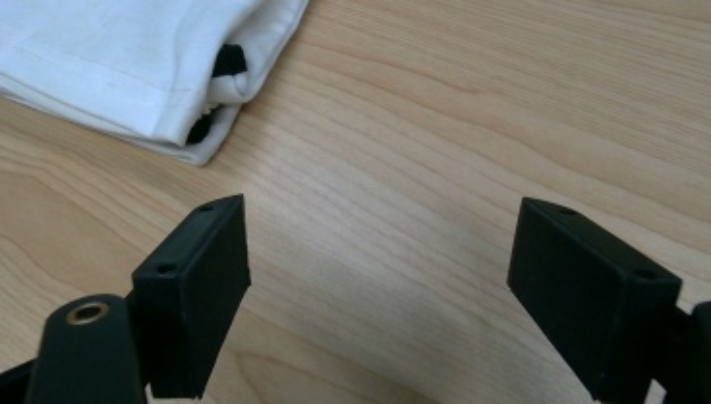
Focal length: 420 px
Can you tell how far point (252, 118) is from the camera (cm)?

Roughly 16.3 cm.

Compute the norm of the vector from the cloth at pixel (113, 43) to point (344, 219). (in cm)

Roughly 10.9 cm.

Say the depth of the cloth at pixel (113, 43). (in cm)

Roughly 15.3 cm.

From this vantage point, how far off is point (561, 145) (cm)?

Roughly 15.5 cm.

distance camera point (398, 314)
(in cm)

Roughly 12.3 cm.

